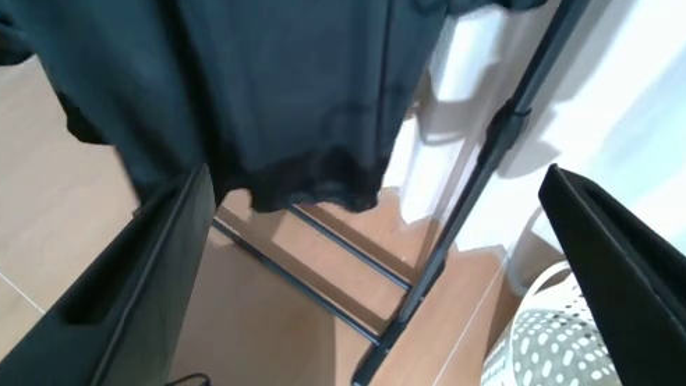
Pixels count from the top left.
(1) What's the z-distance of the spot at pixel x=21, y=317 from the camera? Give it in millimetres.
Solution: Around 1101mm.
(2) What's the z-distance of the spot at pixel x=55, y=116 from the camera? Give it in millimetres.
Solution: Around 1412mm.
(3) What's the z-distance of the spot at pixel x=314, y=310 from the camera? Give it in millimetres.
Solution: Around 1148mm.
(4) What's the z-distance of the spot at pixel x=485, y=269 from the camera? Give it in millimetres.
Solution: Around 1209mm.
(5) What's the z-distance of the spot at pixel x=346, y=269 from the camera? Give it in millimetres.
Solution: Around 1212mm.
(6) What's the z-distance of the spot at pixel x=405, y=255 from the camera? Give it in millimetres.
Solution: Around 1236mm.
